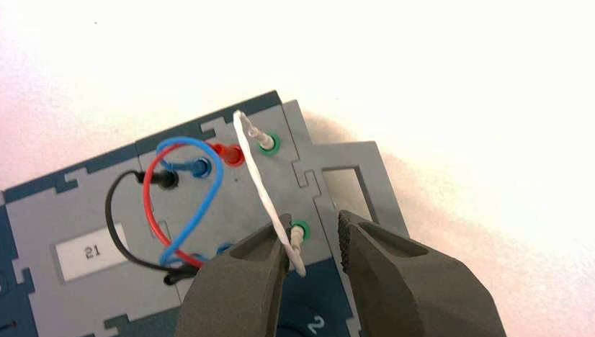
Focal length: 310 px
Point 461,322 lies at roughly 3 inches from the camera.
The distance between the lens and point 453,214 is 10 inches.
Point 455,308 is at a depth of 3 inches.
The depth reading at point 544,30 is 11 inches.
